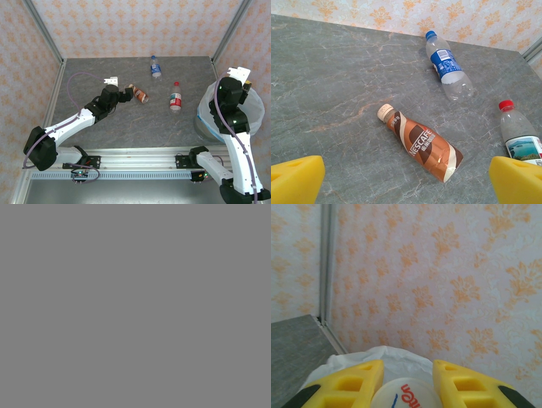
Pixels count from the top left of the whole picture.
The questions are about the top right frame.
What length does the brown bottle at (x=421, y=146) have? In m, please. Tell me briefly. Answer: Around 0.161 metres long.
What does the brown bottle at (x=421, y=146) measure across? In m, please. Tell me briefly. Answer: Approximately 0.052 metres.
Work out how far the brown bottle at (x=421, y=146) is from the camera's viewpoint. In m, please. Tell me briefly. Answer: Approximately 0.262 metres.
